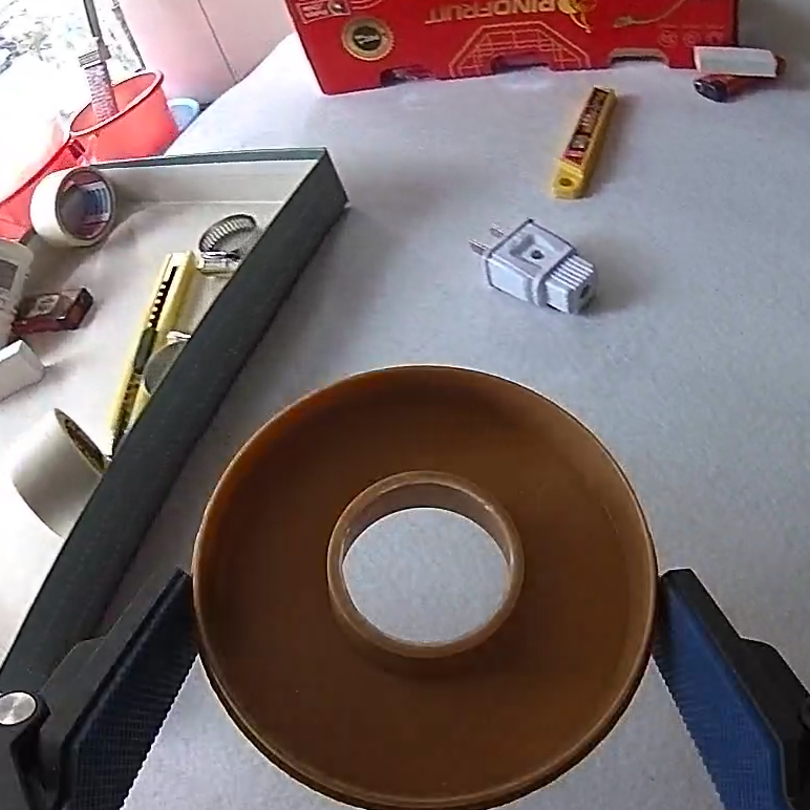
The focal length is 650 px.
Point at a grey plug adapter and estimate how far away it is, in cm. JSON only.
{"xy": [539, 269], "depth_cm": 24.8}
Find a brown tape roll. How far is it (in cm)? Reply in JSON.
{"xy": [424, 590], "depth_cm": 20.1}
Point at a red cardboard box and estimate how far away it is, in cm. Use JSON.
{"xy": [512, 2], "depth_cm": 33.9}
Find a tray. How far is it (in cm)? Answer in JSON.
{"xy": [249, 313], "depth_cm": 27.5}
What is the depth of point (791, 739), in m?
0.062
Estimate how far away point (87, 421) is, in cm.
27.8
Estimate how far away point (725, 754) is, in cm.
7.3
